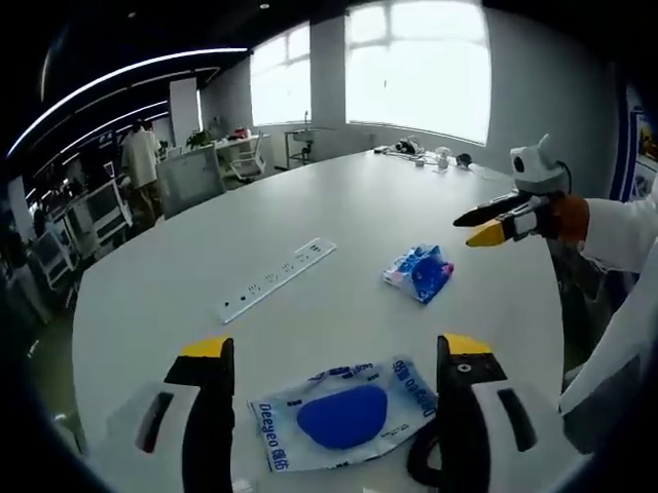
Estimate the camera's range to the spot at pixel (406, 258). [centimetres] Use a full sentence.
The camera is separated from the spot at pixel (406, 258) by 44.3 cm.
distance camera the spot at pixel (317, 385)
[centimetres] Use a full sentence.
The camera is separated from the spot at pixel (317, 385) by 23.1 cm.
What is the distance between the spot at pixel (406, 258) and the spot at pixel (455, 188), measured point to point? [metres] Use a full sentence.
A straight line from the spot at pixel (406, 258) to the spot at pixel (455, 188) would be 0.643 m long.
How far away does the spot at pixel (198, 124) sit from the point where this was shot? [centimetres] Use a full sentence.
The spot at pixel (198, 124) lies at roughly 406.4 cm from the camera.
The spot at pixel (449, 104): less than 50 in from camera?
no
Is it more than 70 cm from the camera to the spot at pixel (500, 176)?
yes
